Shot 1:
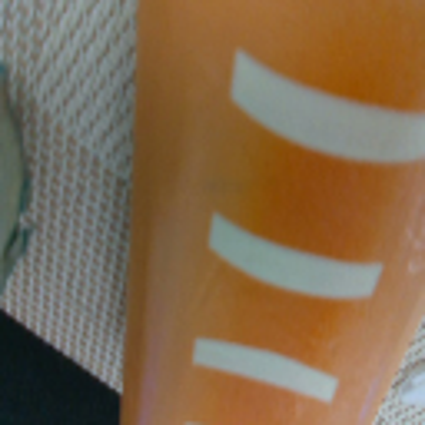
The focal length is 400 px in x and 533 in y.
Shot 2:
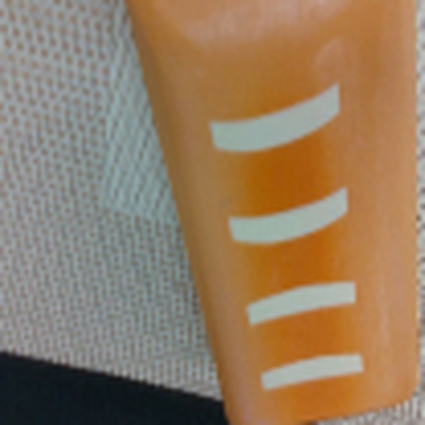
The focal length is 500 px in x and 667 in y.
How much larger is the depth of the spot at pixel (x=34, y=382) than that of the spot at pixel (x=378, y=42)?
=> 6.0 centimetres
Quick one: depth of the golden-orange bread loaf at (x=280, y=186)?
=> 9.1 centimetres
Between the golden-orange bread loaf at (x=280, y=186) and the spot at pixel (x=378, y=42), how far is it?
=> 2.4 centimetres
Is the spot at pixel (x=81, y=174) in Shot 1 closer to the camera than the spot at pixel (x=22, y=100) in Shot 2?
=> yes
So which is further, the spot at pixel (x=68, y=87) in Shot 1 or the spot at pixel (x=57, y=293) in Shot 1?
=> the spot at pixel (x=57, y=293) in Shot 1
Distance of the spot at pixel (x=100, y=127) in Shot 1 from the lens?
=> 6.6 centimetres
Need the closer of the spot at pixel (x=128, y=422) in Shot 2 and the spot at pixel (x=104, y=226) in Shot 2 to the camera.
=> the spot at pixel (x=104, y=226) in Shot 2
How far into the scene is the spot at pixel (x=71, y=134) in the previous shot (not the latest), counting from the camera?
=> 6.7 centimetres
